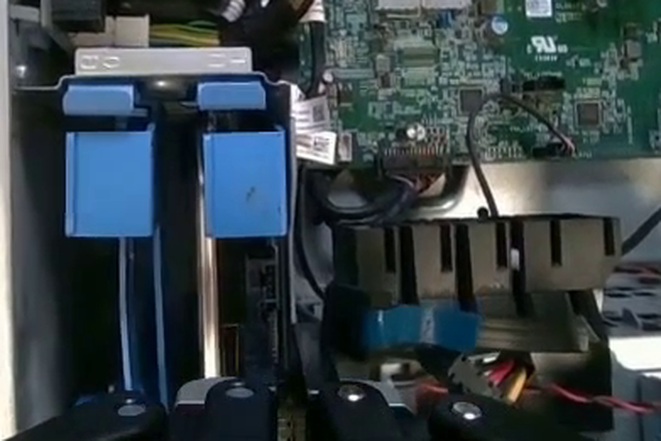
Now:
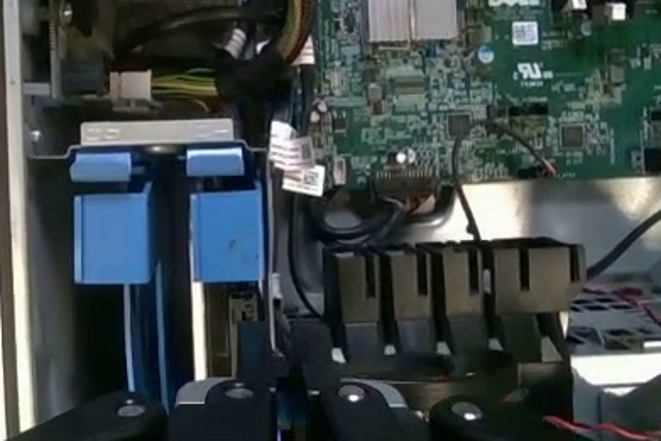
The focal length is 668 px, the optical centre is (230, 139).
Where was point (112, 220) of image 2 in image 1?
[110, 161]
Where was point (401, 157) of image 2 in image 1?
[411, 133]
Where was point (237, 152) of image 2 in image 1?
[257, 85]
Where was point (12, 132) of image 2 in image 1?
out of view
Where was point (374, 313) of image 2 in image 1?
[394, 290]
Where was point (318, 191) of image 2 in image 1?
[329, 160]
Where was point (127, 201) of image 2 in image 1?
[128, 140]
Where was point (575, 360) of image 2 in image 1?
[613, 341]
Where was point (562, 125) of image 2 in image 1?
[577, 102]
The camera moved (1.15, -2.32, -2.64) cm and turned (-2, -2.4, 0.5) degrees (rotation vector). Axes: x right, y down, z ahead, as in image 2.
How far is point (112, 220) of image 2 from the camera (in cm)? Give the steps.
In image 1: (110, 161)
Lens distortion: small
With the camera's turn undone = (110, 161) rotated by (2, 2.4, -0.5) degrees = (139, 139)
Shift in y = 139 - 220 = -81 px
Pixels from centre = 139 - 139 = 0 px
Depth = (focal length · move down - pixels from centre · move ahead) / shift = (668 · (-2.32) - 0 · (-2.64)) / (-81) = (-1549.76 - 0) / (-81) = -1549.76 / (-81) = 19.1 cm
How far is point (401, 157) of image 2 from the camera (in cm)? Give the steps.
In image 1: (411, 133)
Lens distortion: small
With the camera's turn undone = (411, 133) rotated by (2, 2.4, -0.5) degrees = (441, 108)
Shift in y = 108 - 157 = -49 px
Pixels from centre = 108 - 139 = -31 px
Depth = (focal length · move down - pixels from centre · move ahead) / shift = (668 · (-2.32) - (-31) · (-2.64)) / (-49) = (-1549.76 - 81.84) / (-49) = -1631.6 / (-49) = 33.3 cm
